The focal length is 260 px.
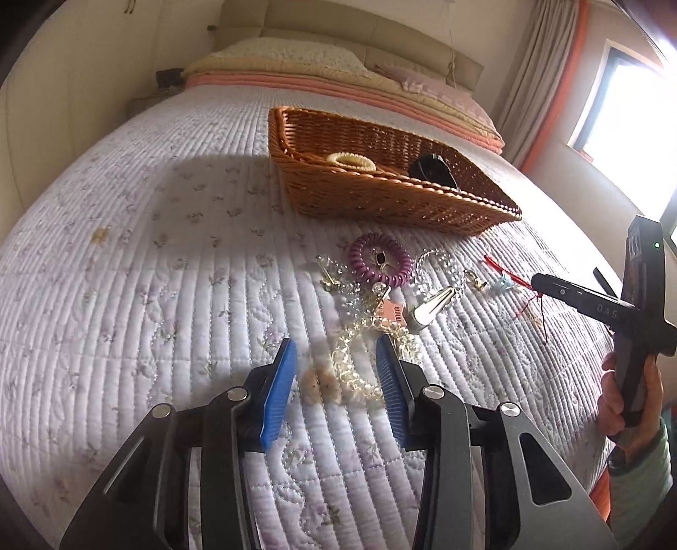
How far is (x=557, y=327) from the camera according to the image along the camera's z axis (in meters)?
0.218

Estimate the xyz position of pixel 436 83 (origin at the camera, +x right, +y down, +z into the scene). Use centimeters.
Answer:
(52.7, -105.1, 102.9)

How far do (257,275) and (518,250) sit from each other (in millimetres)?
346

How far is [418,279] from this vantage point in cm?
20.3

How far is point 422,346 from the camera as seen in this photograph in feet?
0.535

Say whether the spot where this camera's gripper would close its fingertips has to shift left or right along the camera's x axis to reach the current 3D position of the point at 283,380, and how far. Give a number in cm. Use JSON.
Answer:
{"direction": "left", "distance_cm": 2.1}

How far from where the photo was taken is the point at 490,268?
25.1 cm

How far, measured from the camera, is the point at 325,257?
0.194 metres

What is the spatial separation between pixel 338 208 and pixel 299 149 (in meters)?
0.142

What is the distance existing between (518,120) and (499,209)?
217.8 cm

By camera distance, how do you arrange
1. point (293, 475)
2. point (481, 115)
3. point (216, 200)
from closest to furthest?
1. point (293, 475)
2. point (216, 200)
3. point (481, 115)

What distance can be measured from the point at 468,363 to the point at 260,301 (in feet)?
0.480

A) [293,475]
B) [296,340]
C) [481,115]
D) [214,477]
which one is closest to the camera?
[214,477]

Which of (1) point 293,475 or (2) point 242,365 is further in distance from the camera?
(2) point 242,365

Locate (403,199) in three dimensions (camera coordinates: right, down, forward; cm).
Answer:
(5.4, -6.7, 20.6)

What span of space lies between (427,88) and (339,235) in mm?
1277

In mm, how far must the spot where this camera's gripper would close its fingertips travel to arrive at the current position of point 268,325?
42

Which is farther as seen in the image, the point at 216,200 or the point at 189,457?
the point at 216,200

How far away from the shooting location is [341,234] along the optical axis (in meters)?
0.217

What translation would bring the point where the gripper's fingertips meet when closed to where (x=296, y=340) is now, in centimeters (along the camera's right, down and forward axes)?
(-2.3, -0.1, 1.1)

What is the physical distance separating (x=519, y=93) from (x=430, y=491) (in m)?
2.565

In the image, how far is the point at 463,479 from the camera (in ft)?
0.134

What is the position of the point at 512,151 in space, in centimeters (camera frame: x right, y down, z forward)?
(140.2, -103.6, 156.9)

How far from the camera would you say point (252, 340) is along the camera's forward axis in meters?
0.134

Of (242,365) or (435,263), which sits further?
(435,263)

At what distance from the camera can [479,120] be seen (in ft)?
3.674

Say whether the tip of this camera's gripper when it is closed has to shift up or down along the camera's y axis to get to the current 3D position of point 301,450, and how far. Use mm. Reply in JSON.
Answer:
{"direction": "down", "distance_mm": 44}
